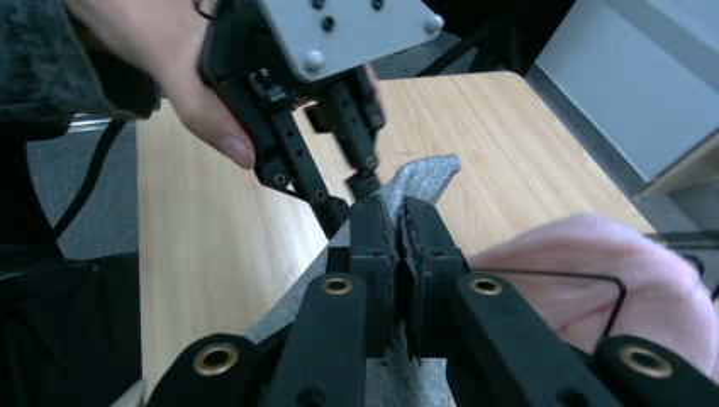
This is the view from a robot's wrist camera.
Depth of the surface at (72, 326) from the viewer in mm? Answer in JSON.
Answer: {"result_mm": 352}
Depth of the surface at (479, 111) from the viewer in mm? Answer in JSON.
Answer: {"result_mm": 559}
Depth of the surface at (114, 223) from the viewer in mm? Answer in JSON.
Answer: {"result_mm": 1025}
